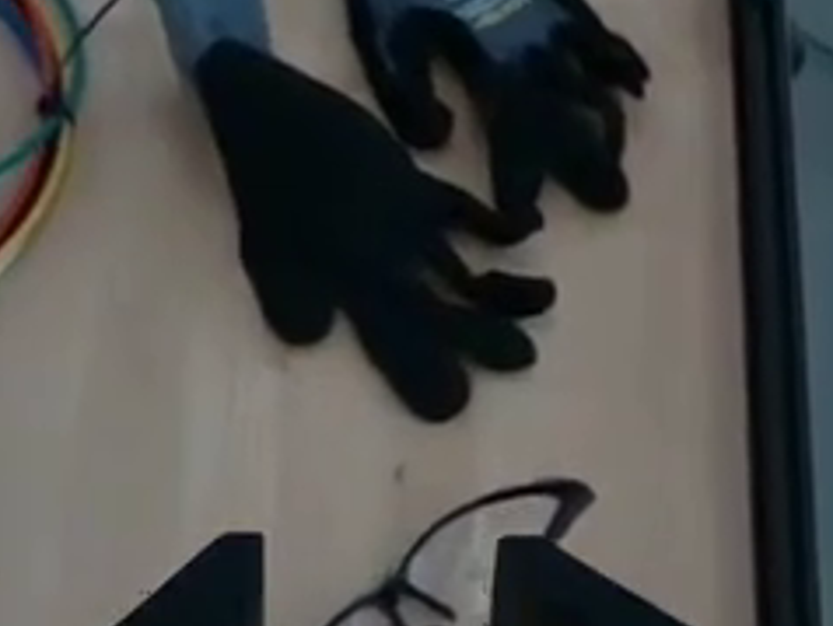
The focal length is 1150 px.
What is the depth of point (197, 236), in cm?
51.4
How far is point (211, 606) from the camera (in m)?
0.086
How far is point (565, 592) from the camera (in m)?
0.088
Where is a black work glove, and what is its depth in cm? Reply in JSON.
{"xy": [351, 215], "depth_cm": 48.8}
